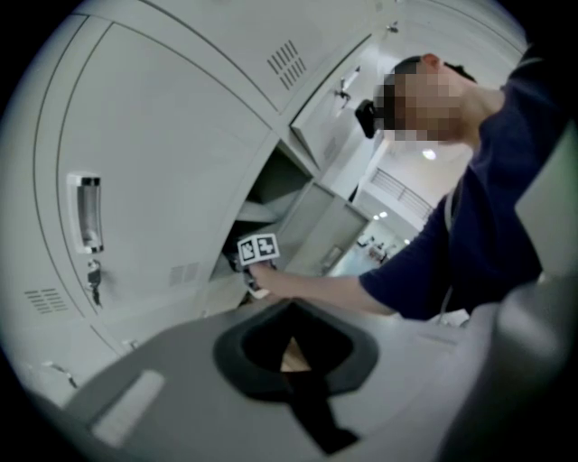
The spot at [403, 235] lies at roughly 455 cm from the camera.
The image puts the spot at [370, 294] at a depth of 23 cm.
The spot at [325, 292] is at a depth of 28 cm.
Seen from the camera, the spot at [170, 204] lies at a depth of 15 cm.
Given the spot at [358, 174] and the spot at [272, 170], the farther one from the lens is the spot at [358, 174].
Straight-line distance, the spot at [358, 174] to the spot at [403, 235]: 564 cm.
